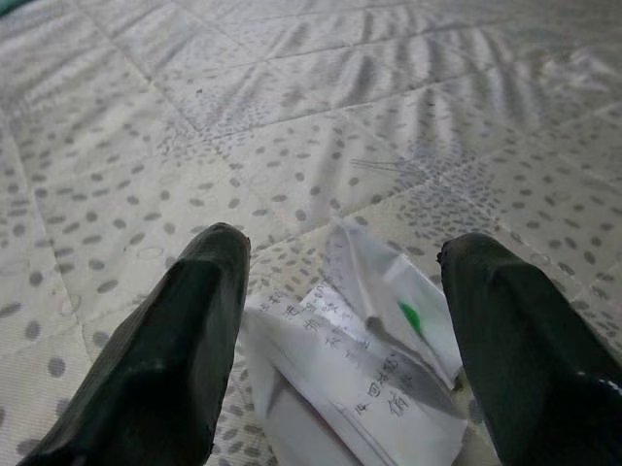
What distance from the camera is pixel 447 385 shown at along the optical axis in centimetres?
15.0

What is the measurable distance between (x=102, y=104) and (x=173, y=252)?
0.169m

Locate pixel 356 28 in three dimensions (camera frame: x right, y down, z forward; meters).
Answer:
(0.054, -0.227, 0.443)

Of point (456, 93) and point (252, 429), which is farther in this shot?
point (456, 93)

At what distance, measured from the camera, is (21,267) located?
18.4cm

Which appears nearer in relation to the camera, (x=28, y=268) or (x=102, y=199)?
(x=28, y=268)

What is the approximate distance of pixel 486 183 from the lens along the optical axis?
0.254 metres

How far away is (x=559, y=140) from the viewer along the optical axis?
30.3 cm

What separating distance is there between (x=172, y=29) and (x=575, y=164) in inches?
15.35

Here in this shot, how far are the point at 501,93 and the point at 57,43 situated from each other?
410mm

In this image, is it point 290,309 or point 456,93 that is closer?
point 290,309

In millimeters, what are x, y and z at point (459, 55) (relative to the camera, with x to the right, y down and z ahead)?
(159, -182, 411)

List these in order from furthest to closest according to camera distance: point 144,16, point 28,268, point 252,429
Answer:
point 144,16, point 28,268, point 252,429

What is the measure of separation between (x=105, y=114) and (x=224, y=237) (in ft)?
0.794

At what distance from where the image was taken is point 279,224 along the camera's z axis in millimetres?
214

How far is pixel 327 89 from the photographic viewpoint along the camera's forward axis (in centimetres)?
33.2

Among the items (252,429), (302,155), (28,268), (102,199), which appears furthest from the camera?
(302,155)

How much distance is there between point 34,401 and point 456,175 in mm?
248

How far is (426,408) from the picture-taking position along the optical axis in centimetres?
14.2

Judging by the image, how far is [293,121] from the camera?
0.955ft

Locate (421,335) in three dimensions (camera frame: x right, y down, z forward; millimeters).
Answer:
(47, 44, 163)

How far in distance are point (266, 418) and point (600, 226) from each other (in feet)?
0.727

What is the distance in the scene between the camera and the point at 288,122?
289mm
